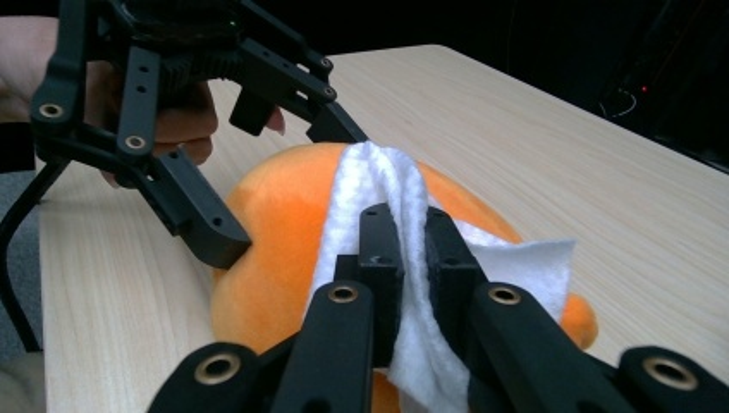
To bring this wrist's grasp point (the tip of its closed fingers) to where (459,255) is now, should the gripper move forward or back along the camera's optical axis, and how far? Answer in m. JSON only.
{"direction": "back", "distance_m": 0.034}

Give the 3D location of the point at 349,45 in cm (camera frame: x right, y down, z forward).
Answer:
(-4.0, -45.3, 105.0)

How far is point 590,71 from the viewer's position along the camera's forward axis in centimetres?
143.9

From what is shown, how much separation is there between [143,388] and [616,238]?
345 mm

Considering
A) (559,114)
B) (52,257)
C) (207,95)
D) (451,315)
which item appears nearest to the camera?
(451,315)

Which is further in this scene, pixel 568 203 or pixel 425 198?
pixel 568 203

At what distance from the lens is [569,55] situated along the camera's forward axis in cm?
144.7

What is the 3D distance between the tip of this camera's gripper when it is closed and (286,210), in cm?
3.5

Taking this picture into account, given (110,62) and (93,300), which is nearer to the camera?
(110,62)

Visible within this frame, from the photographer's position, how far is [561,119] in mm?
479

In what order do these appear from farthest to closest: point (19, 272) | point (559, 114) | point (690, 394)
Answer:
1. point (19, 272)
2. point (559, 114)
3. point (690, 394)

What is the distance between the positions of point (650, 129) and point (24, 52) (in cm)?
172.5

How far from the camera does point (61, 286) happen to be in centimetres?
22.3

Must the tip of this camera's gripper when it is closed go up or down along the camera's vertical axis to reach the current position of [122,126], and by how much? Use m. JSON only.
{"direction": "up", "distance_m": 0.033}

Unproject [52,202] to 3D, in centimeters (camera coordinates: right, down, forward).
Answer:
(-23.3, -0.3, 27.8)

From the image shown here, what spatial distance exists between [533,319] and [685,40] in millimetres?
1931

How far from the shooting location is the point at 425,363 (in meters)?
0.08

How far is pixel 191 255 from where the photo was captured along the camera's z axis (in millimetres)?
251

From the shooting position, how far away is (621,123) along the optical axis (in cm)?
154.3

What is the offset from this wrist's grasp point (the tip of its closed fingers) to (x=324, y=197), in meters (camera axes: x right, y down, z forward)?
(-0.022, -0.010, 0.010)

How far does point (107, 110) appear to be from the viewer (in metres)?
0.16

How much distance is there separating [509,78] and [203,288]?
0.54 metres

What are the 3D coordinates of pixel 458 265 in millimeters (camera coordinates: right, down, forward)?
(19, 12, 75)

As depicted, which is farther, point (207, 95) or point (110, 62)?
point (207, 95)

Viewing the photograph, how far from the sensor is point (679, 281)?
0.899 ft

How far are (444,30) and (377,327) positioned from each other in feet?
4.41

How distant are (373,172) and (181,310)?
16.2 centimetres
